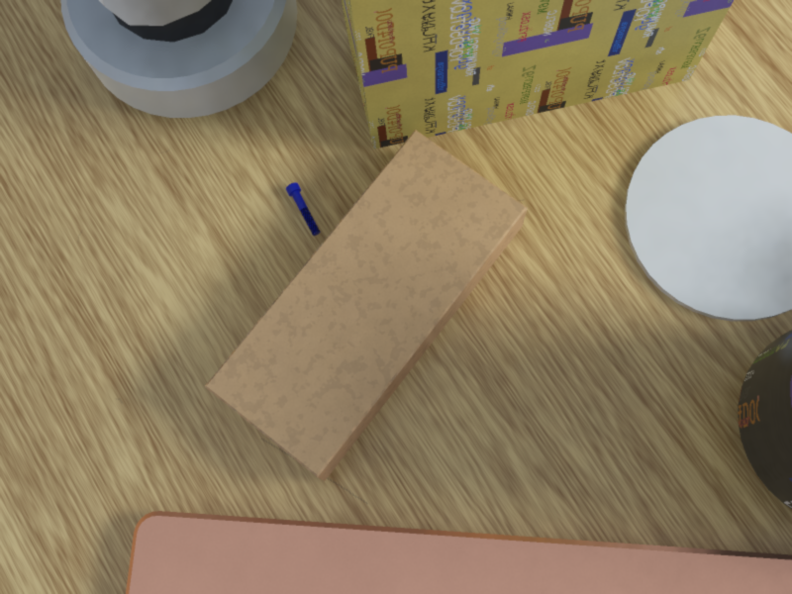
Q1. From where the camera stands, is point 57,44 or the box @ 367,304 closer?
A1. The box @ 367,304

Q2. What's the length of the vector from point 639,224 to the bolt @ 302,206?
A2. 15.0 cm

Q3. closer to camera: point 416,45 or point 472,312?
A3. Point 416,45

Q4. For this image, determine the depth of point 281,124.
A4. 43.4 cm

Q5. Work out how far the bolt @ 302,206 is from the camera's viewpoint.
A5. 41.8 cm

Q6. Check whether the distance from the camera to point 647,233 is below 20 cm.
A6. No

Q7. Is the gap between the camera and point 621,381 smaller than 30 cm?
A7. No

